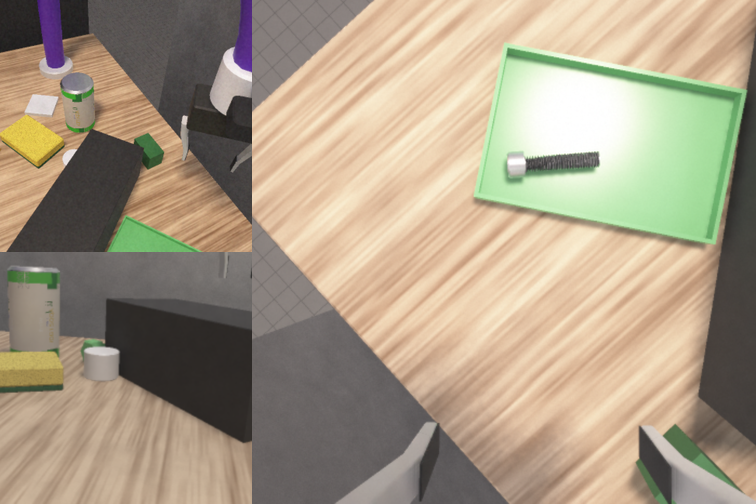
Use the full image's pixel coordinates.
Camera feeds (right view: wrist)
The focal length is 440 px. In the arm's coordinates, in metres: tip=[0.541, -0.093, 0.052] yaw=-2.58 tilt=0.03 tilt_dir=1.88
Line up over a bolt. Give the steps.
Bolt: pixel (549, 162)
Where the gripper would land: (528, 352)
Offset right in the image: about 0.011 m
Offset up in the image: about 0.115 m
Image right, in the arm's axes = (cos(yaw), sin(yaw)) = (cos(-2.58), sin(-2.58)) = (-0.846, -0.533)
Image up, in the arm's axes = (-sin(yaw), cos(yaw)) = (0.533, -0.846)
Move = offset right * image right + offset up * image up = 0.011 * (-0.846, -0.533) + 0.115 * (0.533, -0.846) = (0.052, -0.103) m
Goal = tip + move = (0.541, -0.093) + (0.052, -0.103) = (0.593, -0.196) m
Distance to move = sqrt(0.052^2 + (-0.103)^2) = 0.115 m
Lined up before moving (within 0.02 m)? 0.115 >= 0.02, so no
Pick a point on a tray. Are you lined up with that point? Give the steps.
Tray: pixel (633, 133)
Where the gripper would land: (528, 352)
Offset right in the image: about 0.061 m
Offset up in the image: about 0.135 m
Image right, in the arm's axes = (cos(yaw), sin(yaw)) = (cos(-2.58), sin(-2.58)) = (-0.846, -0.533)
Image up, in the arm's axes = (-sin(yaw), cos(yaw)) = (0.533, -0.846)
Move = offset right * image right + offset up * image up = 0.061 * (-0.846, -0.533) + 0.135 * (0.533, -0.846) = (0.020, -0.147) m
Goal = tip + move = (0.541, -0.093) + (0.020, -0.147) = (0.561, -0.240) m
Distance to move = sqrt(0.020^2 + (-0.147)^2) = 0.148 m
Lined up (within 0.02 m)? 0.148 >= 0.02, so no
